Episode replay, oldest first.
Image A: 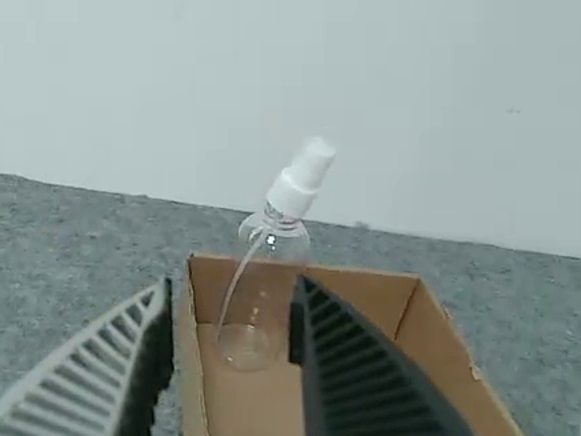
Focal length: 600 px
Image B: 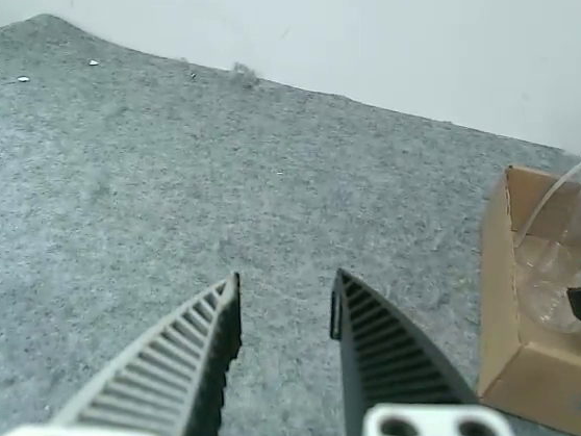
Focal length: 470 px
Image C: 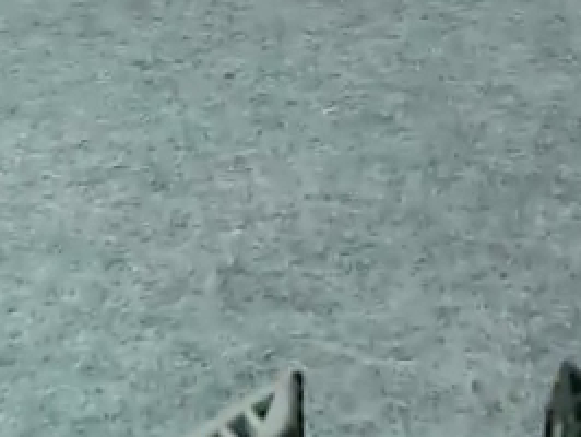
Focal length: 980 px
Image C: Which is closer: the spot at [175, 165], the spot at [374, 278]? The spot at [374, 278] is nearer the lens.
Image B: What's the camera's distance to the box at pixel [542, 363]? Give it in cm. The depth is 20.6 centimetres.
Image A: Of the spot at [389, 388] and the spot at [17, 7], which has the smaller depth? The spot at [389, 388], by the look of it.
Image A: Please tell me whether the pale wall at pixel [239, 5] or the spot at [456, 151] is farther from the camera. The spot at [456, 151].
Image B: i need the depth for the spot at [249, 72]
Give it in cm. 47.2 centimetres or so.
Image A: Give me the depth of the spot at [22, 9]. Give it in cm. The depth is 43.8 centimetres.
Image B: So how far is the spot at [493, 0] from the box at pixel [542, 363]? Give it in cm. Just about 31.0 centimetres.
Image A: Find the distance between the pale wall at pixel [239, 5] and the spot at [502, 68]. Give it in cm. 23.2 centimetres
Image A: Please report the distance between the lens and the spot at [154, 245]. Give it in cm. Depth: 45.1 centimetres.
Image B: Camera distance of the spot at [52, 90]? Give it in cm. Estimated at 40.9 centimetres.
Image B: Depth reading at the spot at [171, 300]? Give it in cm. It's 26.3 centimetres away.
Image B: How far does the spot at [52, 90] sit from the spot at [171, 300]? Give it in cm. 25.6 centimetres
